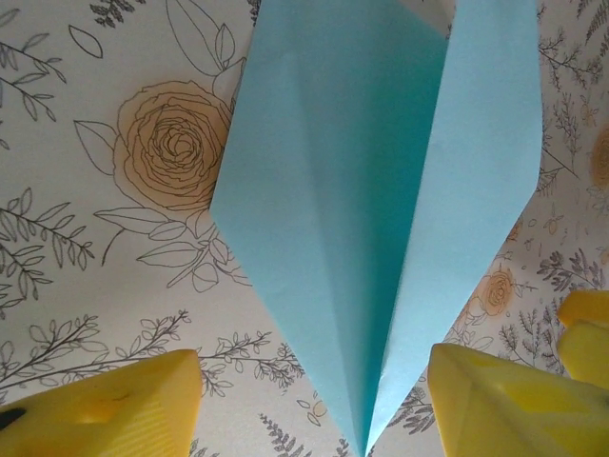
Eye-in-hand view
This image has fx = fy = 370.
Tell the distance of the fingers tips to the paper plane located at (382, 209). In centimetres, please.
roughly 7.0 cm
